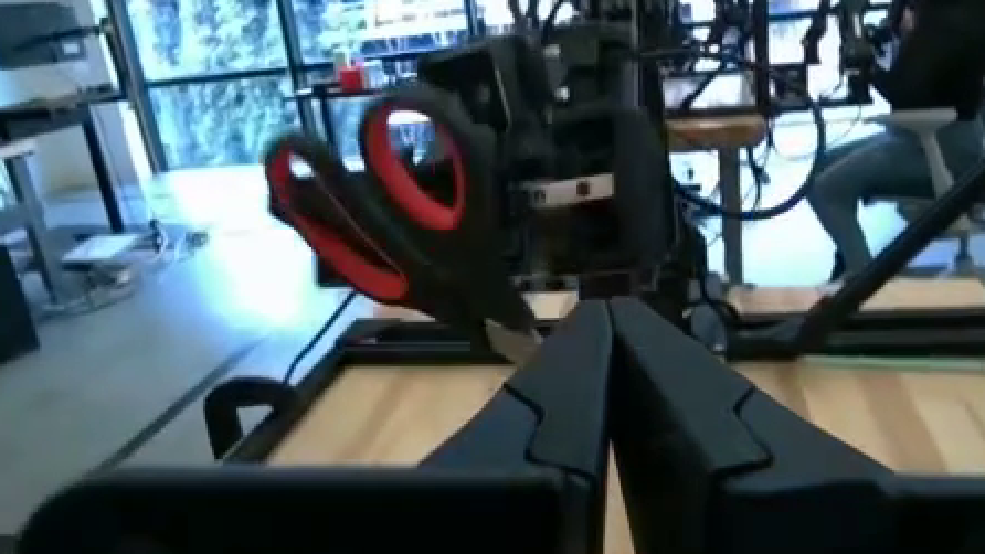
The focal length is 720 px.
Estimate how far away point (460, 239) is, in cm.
26.0
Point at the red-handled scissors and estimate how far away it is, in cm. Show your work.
Pixel: (405, 239)
Opposite edges: (319, 257), (497, 215)
Size in pixels = sqrt((497 - 319)^2 + (257 - 215)^2) = 183 px
Real size ≈ 6.4 cm
Distance from the camera = focal length * real size / size in pixels = 720 * 6.4 / 183 = 25.2 cm
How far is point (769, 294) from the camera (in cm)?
87.4
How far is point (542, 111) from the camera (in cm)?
30.1
